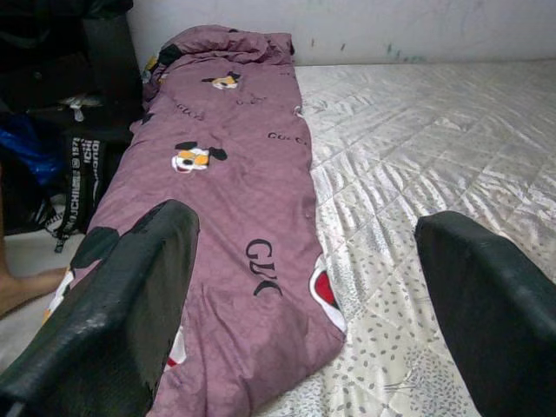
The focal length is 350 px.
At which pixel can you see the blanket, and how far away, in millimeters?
(235,199), 676 millimeters

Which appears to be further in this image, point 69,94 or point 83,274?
point 69,94

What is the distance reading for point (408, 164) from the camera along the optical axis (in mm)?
815

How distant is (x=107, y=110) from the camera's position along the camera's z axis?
3.702 feet

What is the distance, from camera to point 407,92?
1170 mm

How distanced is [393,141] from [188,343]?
71.9 centimetres

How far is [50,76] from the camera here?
1024 mm

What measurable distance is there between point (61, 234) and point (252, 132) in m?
0.783

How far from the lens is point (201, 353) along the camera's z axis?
1.267ft

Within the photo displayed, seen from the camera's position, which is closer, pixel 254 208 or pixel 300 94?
pixel 254 208

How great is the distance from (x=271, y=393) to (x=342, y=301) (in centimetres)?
18.1

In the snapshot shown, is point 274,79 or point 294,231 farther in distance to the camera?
point 274,79

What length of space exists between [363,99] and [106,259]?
1.153 meters

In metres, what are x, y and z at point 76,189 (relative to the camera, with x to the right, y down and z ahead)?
(-0.645, -0.054, 1.129)

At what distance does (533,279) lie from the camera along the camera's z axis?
6.5 centimetres

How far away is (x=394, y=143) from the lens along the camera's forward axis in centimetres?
89.4

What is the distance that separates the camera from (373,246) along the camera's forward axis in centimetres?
61.2

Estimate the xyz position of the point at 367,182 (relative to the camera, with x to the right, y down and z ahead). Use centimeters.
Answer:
(19.0, -5.1, 76.0)
